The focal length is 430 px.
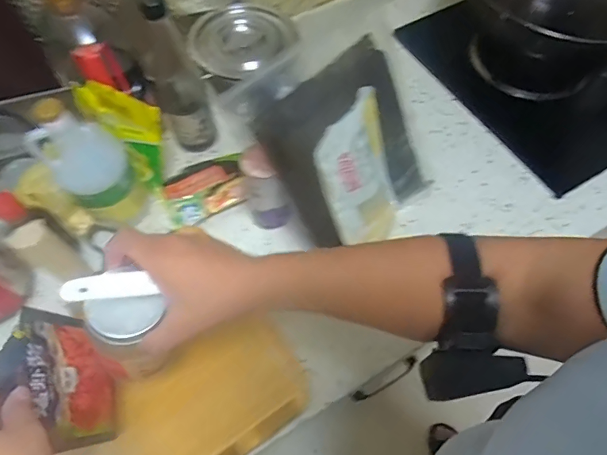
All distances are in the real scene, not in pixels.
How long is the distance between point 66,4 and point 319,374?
0.560 m

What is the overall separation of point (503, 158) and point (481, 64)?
209 mm

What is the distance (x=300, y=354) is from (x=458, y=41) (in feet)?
2.061

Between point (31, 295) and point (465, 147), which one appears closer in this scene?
point (31, 295)

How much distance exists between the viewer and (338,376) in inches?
22.32

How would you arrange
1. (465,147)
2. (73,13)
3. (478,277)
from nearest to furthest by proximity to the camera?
(478,277) → (73,13) → (465,147)

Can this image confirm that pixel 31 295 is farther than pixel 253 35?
No

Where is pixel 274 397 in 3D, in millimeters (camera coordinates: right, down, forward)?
(-34, 199, 503)

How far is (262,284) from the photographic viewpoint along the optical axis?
321mm

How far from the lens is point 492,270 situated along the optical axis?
30.2 centimetres

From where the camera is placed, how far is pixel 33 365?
351 millimetres

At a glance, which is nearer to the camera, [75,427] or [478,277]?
[478,277]

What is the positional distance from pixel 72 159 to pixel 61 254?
4.53 inches

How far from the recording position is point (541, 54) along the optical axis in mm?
663

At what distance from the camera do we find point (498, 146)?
0.731m

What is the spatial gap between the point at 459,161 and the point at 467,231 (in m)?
0.125

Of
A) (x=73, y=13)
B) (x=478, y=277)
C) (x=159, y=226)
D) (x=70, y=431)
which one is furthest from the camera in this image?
(x=159, y=226)

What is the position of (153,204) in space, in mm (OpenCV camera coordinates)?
(-229, -35, 664)

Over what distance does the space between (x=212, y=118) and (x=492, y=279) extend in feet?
1.759

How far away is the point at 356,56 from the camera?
51.3cm

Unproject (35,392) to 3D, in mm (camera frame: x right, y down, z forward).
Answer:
(-212, 130, 344)

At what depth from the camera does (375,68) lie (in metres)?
0.530

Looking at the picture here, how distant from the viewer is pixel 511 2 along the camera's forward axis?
86.4cm
